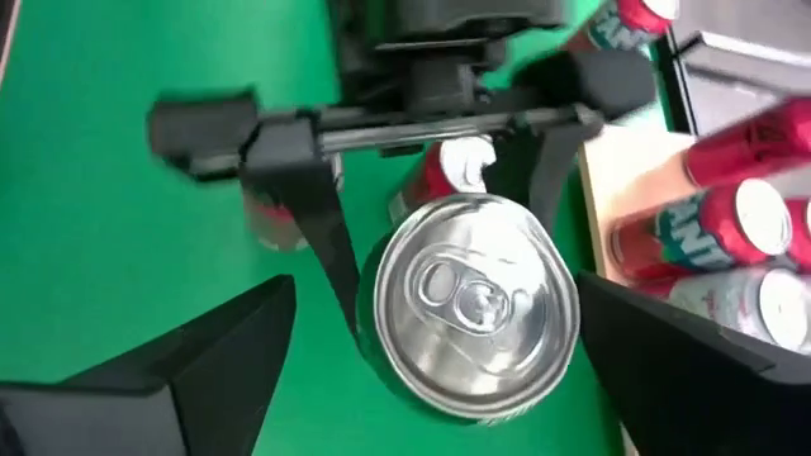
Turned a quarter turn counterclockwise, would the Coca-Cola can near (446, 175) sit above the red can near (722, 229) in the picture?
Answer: no
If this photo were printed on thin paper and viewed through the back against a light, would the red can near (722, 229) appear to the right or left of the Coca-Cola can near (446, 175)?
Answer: left
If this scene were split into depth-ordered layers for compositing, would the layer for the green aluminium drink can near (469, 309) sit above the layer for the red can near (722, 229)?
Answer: yes
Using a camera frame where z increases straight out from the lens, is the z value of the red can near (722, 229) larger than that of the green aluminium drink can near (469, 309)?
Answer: yes
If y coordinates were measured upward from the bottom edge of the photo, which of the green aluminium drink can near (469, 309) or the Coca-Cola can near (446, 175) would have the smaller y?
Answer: the green aluminium drink can
